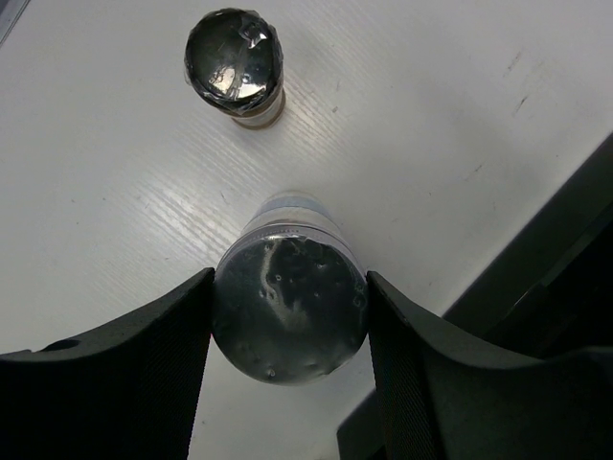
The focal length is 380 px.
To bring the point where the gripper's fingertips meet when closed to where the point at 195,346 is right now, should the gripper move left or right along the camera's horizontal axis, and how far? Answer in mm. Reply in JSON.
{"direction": "left", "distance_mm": 29}

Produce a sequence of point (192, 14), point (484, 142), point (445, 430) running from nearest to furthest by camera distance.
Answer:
point (445, 430) → point (192, 14) → point (484, 142)

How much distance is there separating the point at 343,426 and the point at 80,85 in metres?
0.316

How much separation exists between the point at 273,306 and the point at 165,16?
21.8 cm

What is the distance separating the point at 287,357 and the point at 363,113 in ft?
0.611

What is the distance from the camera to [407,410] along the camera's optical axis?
3.46 inches

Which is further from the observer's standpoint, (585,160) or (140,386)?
(585,160)

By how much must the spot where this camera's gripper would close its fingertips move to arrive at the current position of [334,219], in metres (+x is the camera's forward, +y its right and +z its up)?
(0.120, 0.027, 0.027)

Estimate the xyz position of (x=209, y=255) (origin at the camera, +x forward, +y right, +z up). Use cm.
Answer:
(27.3, -7.0, -1.7)

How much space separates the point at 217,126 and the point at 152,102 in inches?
1.82

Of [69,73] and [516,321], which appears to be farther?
[516,321]

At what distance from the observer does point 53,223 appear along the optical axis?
0.265m

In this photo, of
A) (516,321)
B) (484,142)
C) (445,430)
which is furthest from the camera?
(516,321)

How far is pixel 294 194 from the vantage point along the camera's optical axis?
25.8 centimetres

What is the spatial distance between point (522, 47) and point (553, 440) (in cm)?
28.3

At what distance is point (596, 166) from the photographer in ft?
0.838

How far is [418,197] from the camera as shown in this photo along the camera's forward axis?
26.9 cm

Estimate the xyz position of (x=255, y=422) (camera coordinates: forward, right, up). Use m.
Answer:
(0.301, -0.040, -0.153)

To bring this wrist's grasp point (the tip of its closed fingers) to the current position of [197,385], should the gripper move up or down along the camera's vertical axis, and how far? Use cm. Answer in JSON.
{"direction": "down", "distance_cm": 3.3}

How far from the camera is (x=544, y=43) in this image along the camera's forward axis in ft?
0.823

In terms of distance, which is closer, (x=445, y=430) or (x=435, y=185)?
(x=445, y=430)

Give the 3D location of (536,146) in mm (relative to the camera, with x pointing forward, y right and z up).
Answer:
(264, 165, 61)

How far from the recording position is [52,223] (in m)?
0.265

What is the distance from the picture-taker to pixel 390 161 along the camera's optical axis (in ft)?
0.864

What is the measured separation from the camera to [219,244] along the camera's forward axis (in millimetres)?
272

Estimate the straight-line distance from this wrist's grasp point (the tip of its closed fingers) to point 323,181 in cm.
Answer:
12.9

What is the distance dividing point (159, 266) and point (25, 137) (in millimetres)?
125
